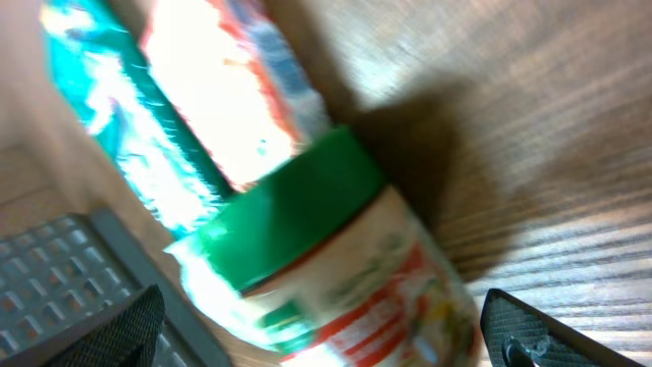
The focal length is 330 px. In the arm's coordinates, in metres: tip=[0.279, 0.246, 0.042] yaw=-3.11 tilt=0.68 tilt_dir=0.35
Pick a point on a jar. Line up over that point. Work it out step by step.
Jar: pixel (318, 271)
Going straight down, the gripper lands at: (322, 303)
Offset right in the image ~ -0.003 m
Offset up in the image ~ 0.009 m
Image right, in the arm's axes = (cos(yaw), sin(yaw)) = (cos(-3.11), sin(-3.11)) = (-1.000, -0.032)
Image up, in the arm's axes = (-sin(yaw), cos(yaw)) = (0.032, -1.000)
Move = offset right * image right + offset up * image up = -0.003 * (-1.000, -0.032) + 0.009 * (0.032, -1.000) = (0.003, -0.009) m
New position = tip + move = (0.279, 0.246) + (0.003, -0.009) = (0.282, 0.237) m
Length of the move = sqrt(0.003**2 + (-0.009)**2) = 0.009 m
Lined up to begin with (within 0.02 m)? 0.009 < 0.02, so yes
